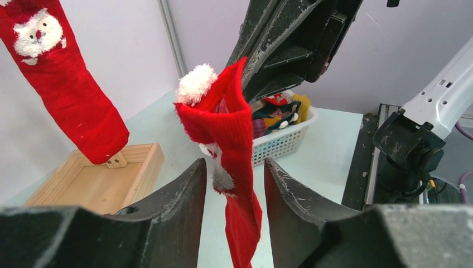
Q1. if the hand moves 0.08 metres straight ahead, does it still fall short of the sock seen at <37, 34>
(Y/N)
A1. Y

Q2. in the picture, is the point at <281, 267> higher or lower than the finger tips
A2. lower

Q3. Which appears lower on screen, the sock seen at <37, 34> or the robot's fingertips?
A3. the robot's fingertips

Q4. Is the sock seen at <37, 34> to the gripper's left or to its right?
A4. left

